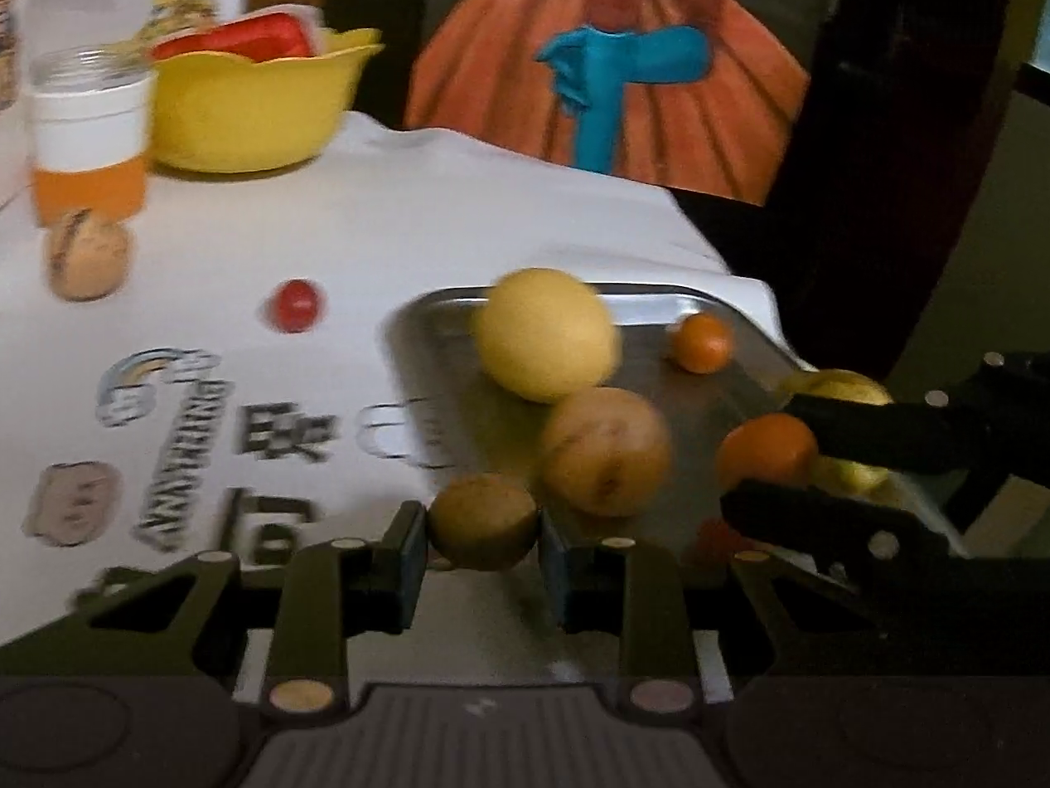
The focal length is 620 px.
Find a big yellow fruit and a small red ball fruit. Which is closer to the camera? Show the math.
Big yellow fruit: at (548, 338), depth ≈ 23.7 cm
Small red ball fruit: at (294, 308), depth ≈ 26.9 cm
Compare the depths: 23.7 < 26.9
Closer to the camera: big yellow fruit
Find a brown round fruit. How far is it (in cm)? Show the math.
Location: (602, 443)
Edge pixels: (540, 452), (670, 452)
Apparent size = 670 - 540 = 130 px
True size ≈ 4.6 cm
Depth = focal length * true size / apparent size = 620 * 4.6 / 130 = 21.9 cm
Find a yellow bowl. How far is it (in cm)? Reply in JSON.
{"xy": [225, 113], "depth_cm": 35.6}
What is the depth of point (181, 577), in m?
0.087
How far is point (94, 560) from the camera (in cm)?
15.8
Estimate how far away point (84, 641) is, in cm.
6.3
